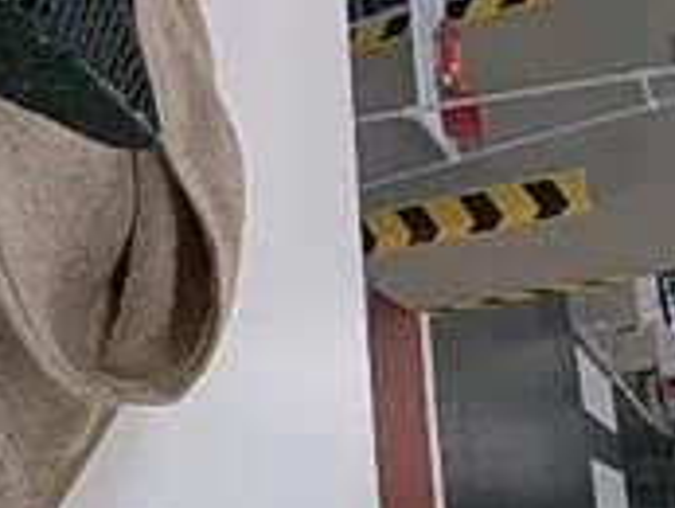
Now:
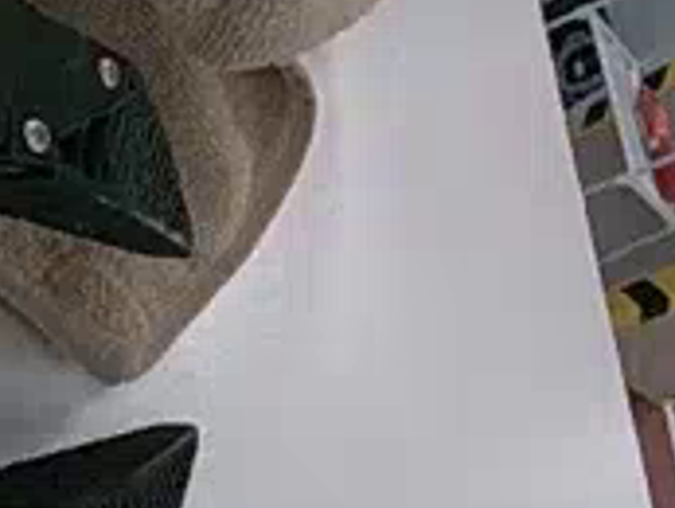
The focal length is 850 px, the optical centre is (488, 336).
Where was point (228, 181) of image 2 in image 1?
[89, 416]
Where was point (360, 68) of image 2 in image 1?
hidden
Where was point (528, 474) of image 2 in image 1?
out of view
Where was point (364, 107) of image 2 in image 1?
hidden
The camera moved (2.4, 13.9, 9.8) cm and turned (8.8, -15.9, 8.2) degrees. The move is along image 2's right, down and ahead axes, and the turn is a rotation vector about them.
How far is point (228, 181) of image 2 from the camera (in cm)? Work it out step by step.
Match in image 1: (89, 416)
Lens distortion: small
Corrected for the turn = (89, 416) rotated by (-8.8, 15.9, -8.2) degrees = (365, 576)
Shift in y = 576 - 181 = 395 px
Pixels from centre = 576 - 336 = 240 px
Depth = (focal length · move down - pixels from centre · move ahead) / shift = (850 · 13.9 - 240 · 9.8) / 395 = (11815 - 2352) / 395 = 9463 / 395 = 24.0 cm
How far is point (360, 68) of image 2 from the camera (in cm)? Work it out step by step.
Match in image 1: hidden, so can't triangulate
Depth by eye ≈ 37.8 cm
